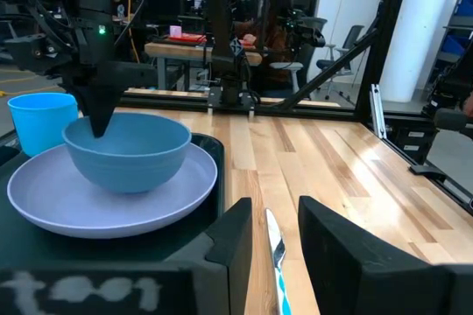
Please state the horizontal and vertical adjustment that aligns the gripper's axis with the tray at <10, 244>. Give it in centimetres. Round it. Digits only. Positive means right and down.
(-26, 13)
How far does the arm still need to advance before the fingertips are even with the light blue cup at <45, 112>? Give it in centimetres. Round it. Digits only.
30
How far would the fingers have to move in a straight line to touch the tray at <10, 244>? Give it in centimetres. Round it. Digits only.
32
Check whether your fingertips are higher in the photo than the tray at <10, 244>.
yes
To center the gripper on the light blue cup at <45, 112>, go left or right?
left
